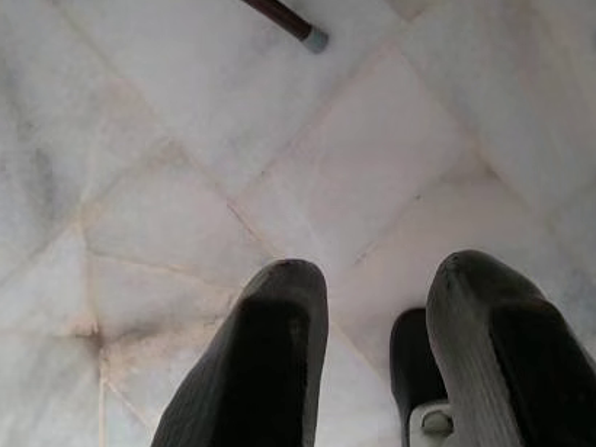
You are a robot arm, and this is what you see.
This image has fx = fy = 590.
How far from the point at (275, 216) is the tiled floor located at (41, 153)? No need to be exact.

0.28 metres

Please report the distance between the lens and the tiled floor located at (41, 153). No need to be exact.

0.69 metres

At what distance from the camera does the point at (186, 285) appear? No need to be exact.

0.66 metres

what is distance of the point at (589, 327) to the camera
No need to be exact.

0.62 metres

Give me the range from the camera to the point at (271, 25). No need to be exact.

0.66 metres

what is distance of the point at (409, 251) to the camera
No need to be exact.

0.64 metres

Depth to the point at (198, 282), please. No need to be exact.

0.66 metres

